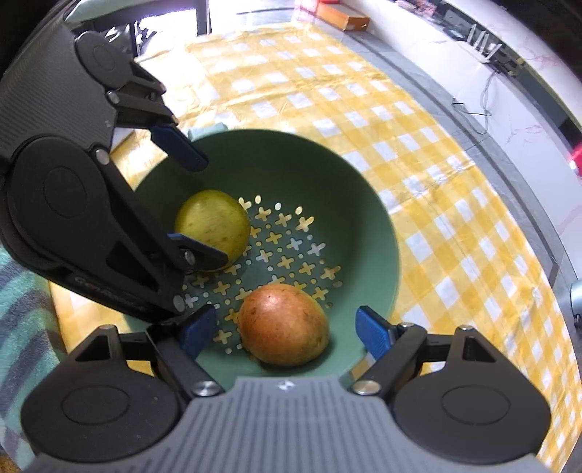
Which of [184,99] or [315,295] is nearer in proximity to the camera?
[315,295]

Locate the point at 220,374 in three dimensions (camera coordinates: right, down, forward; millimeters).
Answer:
(-44, 87, 165)

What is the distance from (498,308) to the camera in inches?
10.33

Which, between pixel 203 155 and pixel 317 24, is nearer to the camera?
pixel 203 155

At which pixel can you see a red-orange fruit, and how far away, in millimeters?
(283, 324), 168 millimeters

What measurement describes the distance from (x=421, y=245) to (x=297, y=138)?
181mm

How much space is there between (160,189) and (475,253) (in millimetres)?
354

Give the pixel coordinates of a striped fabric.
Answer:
[26,309]

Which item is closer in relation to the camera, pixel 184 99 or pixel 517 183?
pixel 184 99

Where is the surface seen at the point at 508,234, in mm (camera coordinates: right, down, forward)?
(337, -17, 312)

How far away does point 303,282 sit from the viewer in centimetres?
24.5

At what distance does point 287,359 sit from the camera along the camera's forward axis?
0.167m

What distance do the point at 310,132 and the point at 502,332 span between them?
35.5 cm

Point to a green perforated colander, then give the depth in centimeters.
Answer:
(367,225), 20.7 centimeters

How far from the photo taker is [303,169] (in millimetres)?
226

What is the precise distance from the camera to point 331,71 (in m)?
0.390

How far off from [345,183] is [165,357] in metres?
0.185

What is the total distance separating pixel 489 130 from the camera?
42.70 inches

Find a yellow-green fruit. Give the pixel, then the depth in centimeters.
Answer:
(213, 224), 19.1 centimeters

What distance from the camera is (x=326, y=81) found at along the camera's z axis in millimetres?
374

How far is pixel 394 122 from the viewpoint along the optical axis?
35.7 cm
